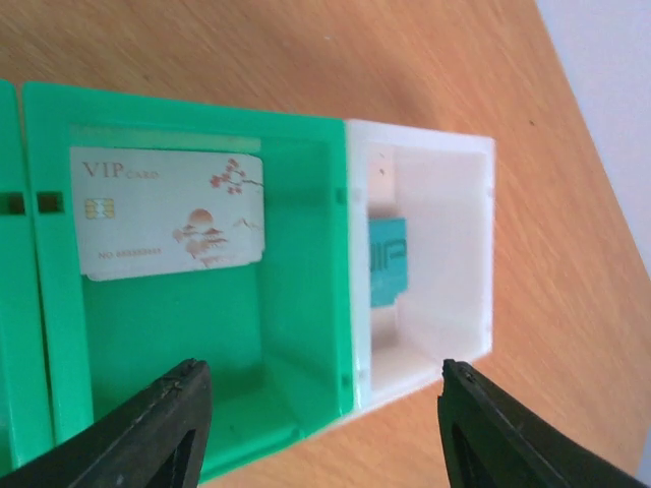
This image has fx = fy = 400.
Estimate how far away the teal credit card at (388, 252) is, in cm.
29.9
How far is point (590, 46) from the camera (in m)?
0.43
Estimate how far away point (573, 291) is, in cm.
51.3
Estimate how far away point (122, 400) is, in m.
0.21
